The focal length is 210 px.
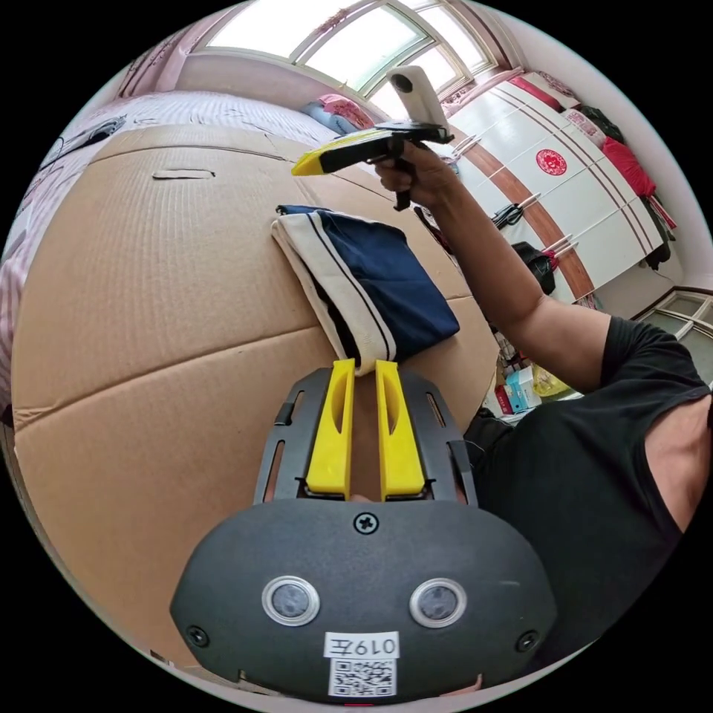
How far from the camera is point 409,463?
0.228 ft

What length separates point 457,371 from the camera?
434 mm

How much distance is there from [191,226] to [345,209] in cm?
37.0

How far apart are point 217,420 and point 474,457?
396 millimetres

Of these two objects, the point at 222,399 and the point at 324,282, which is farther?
the point at 324,282

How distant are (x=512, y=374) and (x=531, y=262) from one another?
1.258 metres

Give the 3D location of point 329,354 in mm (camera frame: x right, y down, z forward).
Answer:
(-36, -7, 240)

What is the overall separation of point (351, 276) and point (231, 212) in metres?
0.210

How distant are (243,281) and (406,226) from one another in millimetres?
696

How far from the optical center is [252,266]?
218mm

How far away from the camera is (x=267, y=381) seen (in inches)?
7.18

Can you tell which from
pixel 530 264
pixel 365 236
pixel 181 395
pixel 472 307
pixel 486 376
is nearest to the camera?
pixel 181 395

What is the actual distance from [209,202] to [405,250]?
41.8 centimetres

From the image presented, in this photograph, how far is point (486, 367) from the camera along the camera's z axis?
1.912 feet

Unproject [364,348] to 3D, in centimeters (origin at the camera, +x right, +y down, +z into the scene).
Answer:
(0.4, -1.3, 21.5)

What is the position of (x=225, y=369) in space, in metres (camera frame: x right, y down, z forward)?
(-0.118, 0.007, 0.162)

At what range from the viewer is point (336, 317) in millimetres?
236

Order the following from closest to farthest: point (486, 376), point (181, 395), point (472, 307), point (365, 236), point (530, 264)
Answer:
point (181, 395) < point (365, 236) < point (486, 376) < point (472, 307) < point (530, 264)

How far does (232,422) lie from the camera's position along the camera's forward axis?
0.489 feet

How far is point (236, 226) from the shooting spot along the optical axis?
0.222m

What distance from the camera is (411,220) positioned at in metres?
0.769

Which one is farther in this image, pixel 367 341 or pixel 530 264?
pixel 530 264

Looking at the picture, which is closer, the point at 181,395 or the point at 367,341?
the point at 181,395
